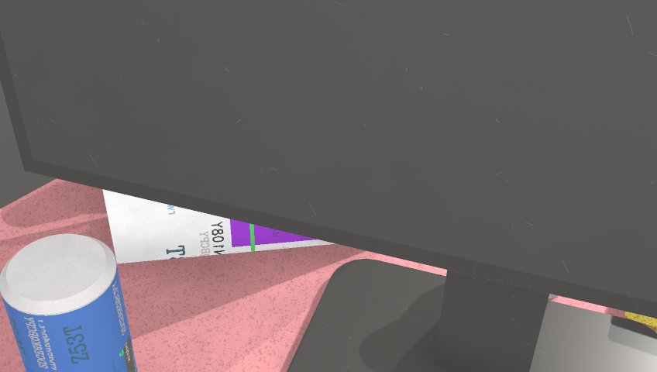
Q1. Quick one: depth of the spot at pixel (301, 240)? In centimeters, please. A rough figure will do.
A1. The depth is 59 centimeters.

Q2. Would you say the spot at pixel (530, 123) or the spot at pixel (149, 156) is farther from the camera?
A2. The more distant is the spot at pixel (149, 156).

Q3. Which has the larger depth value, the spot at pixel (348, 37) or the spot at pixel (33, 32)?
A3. The spot at pixel (33, 32) is further.

